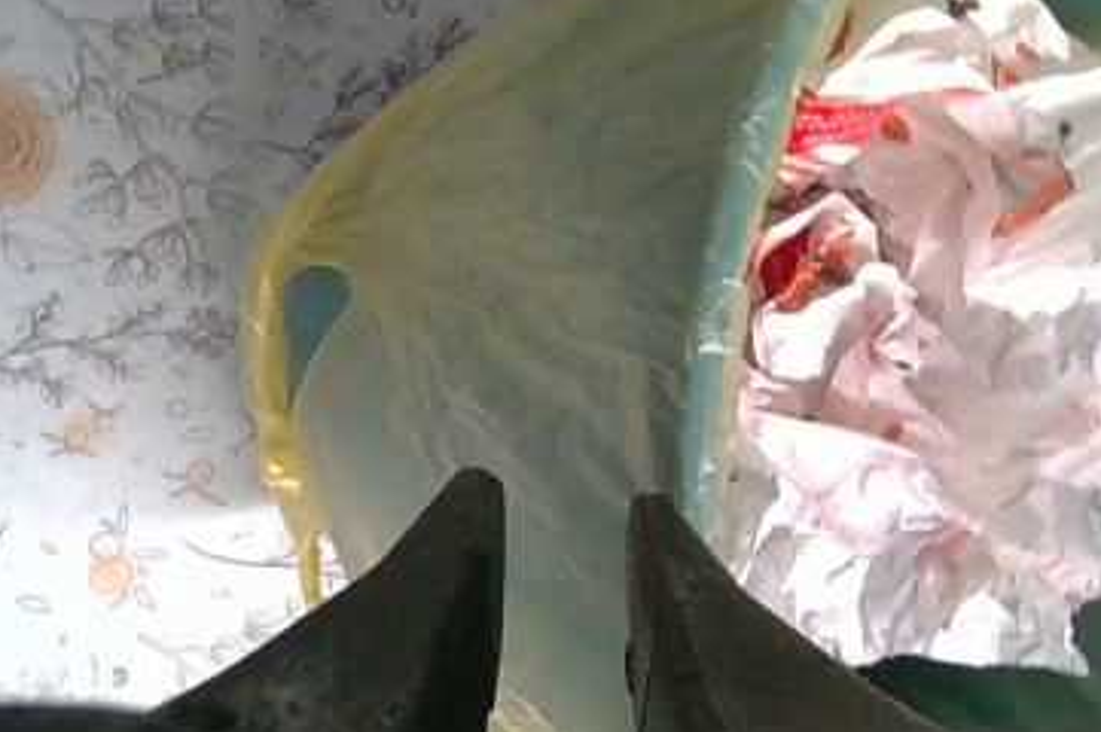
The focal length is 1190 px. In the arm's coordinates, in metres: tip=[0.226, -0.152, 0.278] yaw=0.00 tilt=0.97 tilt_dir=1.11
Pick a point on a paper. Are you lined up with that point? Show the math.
Paper: pixel (986, 346)
Spot straight below the gripper: (109, 369)
Gap right in the picture ≈ 0.147 m
Gap up in the picture ≈ 0.017 m
Picture right, in the arm's axes = (cos(yaw), sin(yaw)) = (cos(0.00), sin(0.00)) = (1.000, 0.000)
Picture up, in the arm's axes = (-sin(yaw), cos(yaw)) = (0.000, 1.000)
Move = gap right · picture right + gap up · picture up = 0.147 · (1.000, 0.000) + 0.017 · (0.000, 1.000) = (0.147, 0.017) m
Goal = tip + move = (0.226, -0.152) + (0.147, 0.017) = (0.373, -0.135) m
Length of the move = √(0.147² + 0.017²) = 0.148 m
Lined up (within 0.02 m)? 0.148 ≥ 0.02, so no
